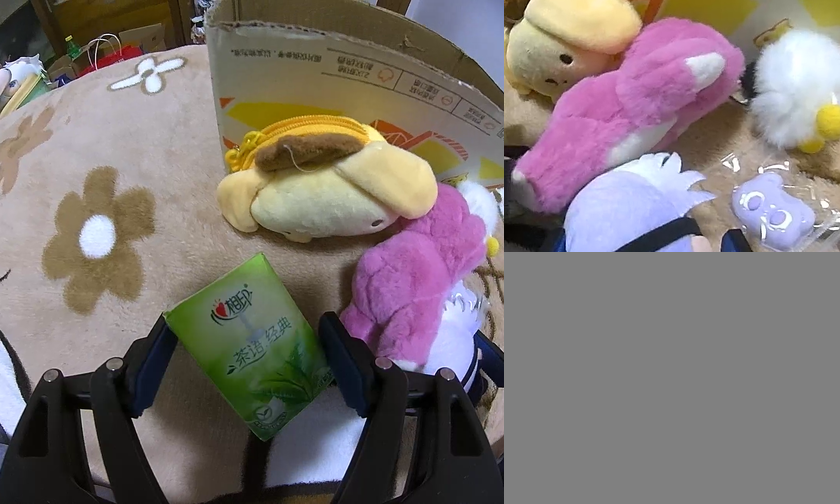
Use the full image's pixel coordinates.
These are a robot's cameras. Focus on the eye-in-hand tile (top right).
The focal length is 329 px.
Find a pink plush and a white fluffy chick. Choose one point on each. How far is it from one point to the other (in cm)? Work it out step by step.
Pink plush: at (643, 97), depth ≈ 12.4 cm
White fluffy chick: at (803, 86), depth ≈ 13.3 cm
Gap across the image ≈ 7.2 cm
Depth gap = 13.3 − 12.4 = 0.9 cm
Total distance = √(gap across the image² + depth gap²) = √(7.2² + 0.9²) = 7.3 cm
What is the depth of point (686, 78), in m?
0.115
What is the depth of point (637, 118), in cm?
12.8
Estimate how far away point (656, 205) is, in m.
0.110
